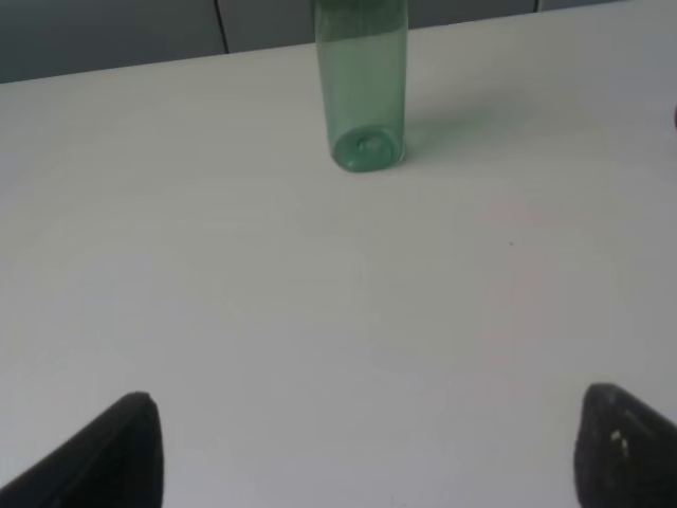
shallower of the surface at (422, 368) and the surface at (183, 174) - the surface at (422, 368)
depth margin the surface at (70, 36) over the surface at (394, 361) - 41.2 cm
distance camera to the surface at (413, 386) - 34.6 cm
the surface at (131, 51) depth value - 79.4 cm
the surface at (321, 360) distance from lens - 36.3 cm
